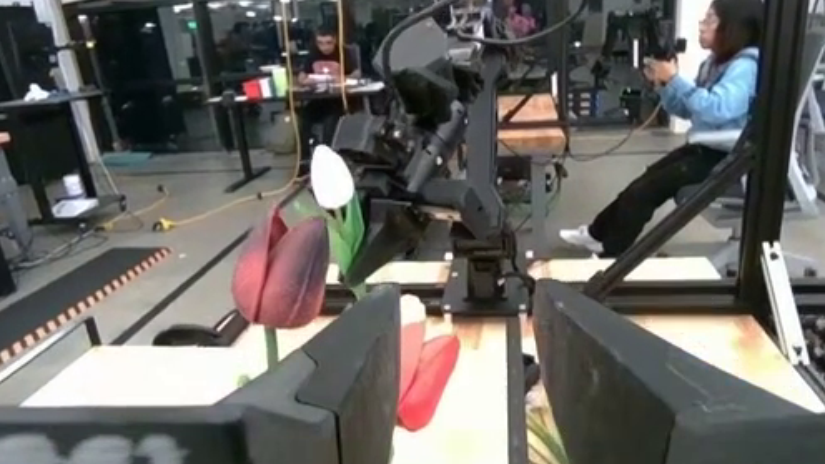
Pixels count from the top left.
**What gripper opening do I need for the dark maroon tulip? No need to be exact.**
The estimated width of the dark maroon tulip is 3 centimetres.

